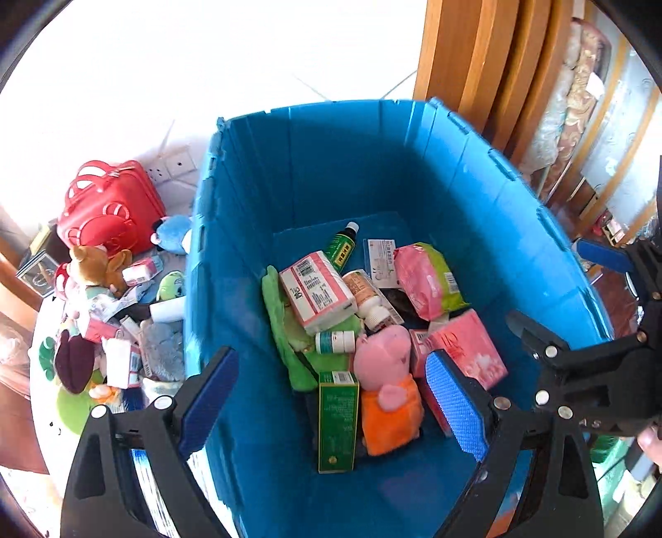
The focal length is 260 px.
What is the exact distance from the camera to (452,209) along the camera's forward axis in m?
0.398

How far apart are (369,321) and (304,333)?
0.107m

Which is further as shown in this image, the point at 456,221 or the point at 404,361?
the point at 456,221

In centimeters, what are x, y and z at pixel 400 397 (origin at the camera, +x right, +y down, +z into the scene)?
(9.3, 15.7, 30.1)

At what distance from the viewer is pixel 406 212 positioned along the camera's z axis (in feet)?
1.819

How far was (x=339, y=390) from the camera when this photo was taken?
30.2 centimetres

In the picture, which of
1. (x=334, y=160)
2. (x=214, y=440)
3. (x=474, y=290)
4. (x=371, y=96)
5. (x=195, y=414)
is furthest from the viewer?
(x=371, y=96)

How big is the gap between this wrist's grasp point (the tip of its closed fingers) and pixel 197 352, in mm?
88

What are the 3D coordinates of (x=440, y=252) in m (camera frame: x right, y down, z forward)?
(0.215, -0.052, 0.458)

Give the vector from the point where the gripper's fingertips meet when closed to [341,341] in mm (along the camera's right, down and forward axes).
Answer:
(17, 55, 232)

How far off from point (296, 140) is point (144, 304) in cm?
44.3

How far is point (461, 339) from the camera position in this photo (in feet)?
0.972

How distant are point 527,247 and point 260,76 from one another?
60.3 centimetres

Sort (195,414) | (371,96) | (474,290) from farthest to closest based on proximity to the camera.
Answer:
(371,96)
(474,290)
(195,414)

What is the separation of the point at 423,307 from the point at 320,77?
1.810ft

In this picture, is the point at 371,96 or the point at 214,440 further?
the point at 371,96

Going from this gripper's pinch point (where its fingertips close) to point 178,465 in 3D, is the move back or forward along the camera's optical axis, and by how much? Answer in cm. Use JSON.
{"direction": "back", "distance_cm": 8.7}

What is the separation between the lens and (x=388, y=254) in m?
0.520

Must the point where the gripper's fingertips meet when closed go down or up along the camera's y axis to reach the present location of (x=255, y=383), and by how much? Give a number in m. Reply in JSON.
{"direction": "down", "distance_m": 0.058}

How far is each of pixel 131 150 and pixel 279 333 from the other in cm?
60.1

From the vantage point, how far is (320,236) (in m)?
0.557

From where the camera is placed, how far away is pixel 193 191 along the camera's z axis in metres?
0.616

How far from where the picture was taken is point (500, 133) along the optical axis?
1.755ft

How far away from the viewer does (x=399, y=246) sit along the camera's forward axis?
1.775ft

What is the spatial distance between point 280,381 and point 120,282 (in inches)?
18.22

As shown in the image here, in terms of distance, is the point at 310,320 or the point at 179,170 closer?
the point at 310,320

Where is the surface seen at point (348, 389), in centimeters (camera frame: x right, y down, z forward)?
(2.5, 14.1, 30.3)
